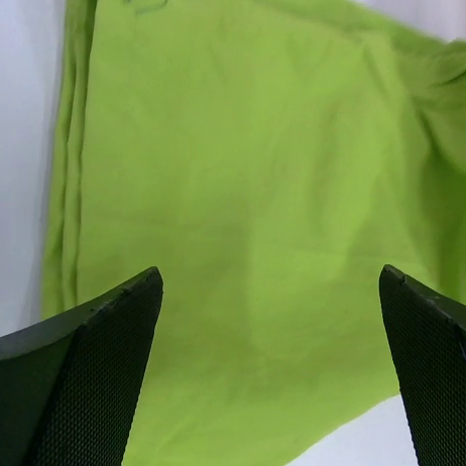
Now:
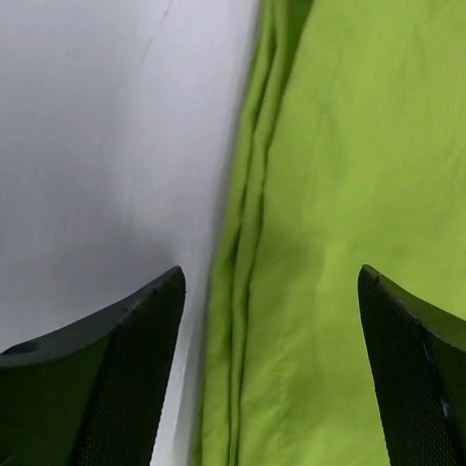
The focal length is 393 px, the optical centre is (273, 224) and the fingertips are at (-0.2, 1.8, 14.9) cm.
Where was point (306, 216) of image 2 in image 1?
[126, 207]
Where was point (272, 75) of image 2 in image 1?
[76, 95]
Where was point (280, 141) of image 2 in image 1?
[90, 146]
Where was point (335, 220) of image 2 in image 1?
[157, 208]
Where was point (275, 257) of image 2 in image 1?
[99, 244]
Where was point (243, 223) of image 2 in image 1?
[65, 218]
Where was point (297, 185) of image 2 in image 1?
[112, 181]
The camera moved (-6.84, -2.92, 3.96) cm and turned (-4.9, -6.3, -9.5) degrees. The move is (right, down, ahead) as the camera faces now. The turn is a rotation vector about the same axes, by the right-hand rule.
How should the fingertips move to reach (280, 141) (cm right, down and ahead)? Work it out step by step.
In image 1: (90, 146)
Lens distortion: small
Without the rotation = (90, 146) rotated by (4.9, 6.3, 9.5) degrees = (154, 89)
Disparity in x = 154 − 280 = -126 px
Pixels from centre = 154 − 273 = -119 px
Depth = (focal length × move right − pixels from centre × move ahead) / disparity = (393 × (-6.84) − (-119) × 3.96) / (-126) = (-2688.12 − (-471.24)) / (-126) = -2216.88 / (-126) = 17.6 cm
Right of the camera = (x − centre x) × depth / focal length = (280 − 273) × 17.6 / 393 = 0.3 cm
Down from the camera = (y − centre y) × depth / focal length = (141 − 224) × 17.6 / 393 = -3.7 cm
Offset = (right, down, depth) − fingertips = (0.3, -3.7, 17.6) − (-0.2, 1.8, 14.9) = (0.5, -5.5, 2.7) cm
Between the fingers? no
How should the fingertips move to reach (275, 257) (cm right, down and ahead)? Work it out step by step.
In image 1: (99, 244)
Lens distortion: small
Without the rotation = (99, 244) rotated by (4.9, 6.3, 9.5) degrees = (150, 186)
Disparity in x = 150 − 275 = -125 px
Pixels from centre = 150 − 273 = -123 px
Depth = (focal length × move right − pixels from centre × move ahead) / disparity = (393 × (-6.84) − (-123) × 3.96) / (-125) = (-2688.12 − (-487.08)) / (-125) = -2201.04 / (-125) = 17.6 cm
Right of the camera = (x − centre x) × depth / focal length = (275 − 273) × 17.6 / 393 = 0.1 cm
Down from the camera = (y − centre y) × depth / focal length = (257 − 224) × 17.6 / 393 = 1.5 cm
Offset = (right, down, depth) − fingertips = (0.1, 1.5, 17.6) − (-0.2, 1.8, 14.9) = (0.3, -0.3, 2.7) cm
Between the fingers? no
